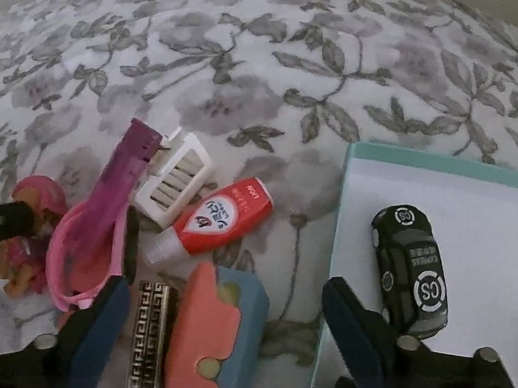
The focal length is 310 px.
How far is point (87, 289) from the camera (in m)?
0.143
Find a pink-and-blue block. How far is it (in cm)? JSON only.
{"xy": [218, 337], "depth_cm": 13.1}
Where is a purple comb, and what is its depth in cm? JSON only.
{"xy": [125, 185], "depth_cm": 14.3}
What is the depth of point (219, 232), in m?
0.158
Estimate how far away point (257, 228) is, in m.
0.172
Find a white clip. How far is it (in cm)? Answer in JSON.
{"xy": [175, 185], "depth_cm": 17.3}
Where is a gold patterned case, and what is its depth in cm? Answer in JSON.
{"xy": [149, 350], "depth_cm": 13.2}
